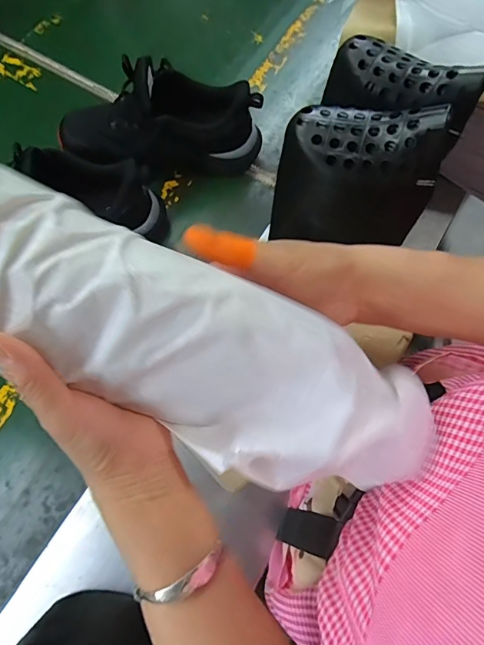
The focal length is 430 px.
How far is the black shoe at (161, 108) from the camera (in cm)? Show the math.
Edge pixels: (63, 117), (259, 153)
Real size across the line of sight ≈ 30.6 cm
Size in pixels = √((259 - 63)² + (153 - 117)²) = 199 px
Distance = focal length × real size / size in pixels = 430 × 30.6 / 199 = 66.1 cm
